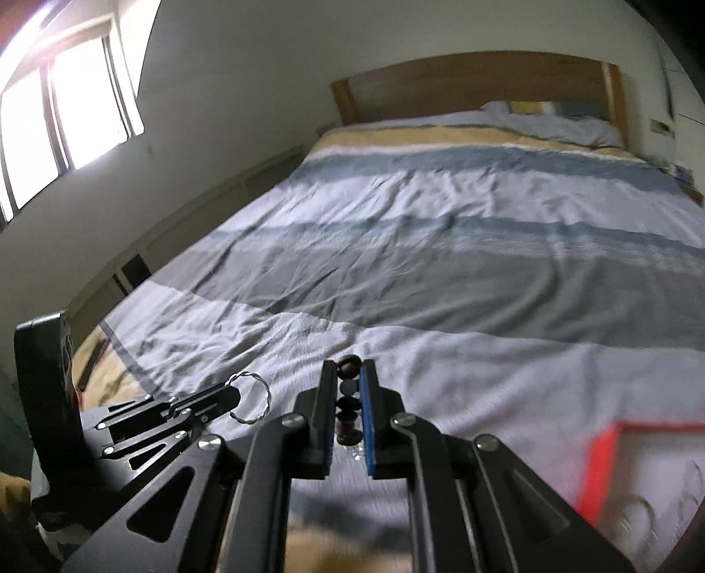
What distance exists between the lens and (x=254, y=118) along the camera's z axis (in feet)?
4.729

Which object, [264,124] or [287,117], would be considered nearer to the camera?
[264,124]

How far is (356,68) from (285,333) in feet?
5.808

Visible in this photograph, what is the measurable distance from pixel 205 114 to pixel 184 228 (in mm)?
695

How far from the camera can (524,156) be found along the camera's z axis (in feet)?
2.146

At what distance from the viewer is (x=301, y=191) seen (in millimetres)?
860

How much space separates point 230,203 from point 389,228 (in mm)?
1351

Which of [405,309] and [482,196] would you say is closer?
[405,309]

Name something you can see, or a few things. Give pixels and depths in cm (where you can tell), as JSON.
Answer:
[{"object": "silver bangle", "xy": [269, 395]}, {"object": "wooden headboard", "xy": [463, 79], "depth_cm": 102.4}]

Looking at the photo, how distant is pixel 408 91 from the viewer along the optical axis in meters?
1.217

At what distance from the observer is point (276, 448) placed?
6.4cm

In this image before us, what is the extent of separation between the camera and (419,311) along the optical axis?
0.921 ft

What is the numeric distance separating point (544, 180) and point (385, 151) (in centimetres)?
71.6

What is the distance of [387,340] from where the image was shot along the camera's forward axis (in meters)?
0.264

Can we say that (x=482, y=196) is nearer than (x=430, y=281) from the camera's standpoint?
No

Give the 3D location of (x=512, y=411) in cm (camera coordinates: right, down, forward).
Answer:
(12.6, 8.9, 16.8)

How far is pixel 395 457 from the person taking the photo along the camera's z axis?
0.067m

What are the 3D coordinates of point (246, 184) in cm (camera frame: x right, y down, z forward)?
(-64.6, -71.5, 153.3)
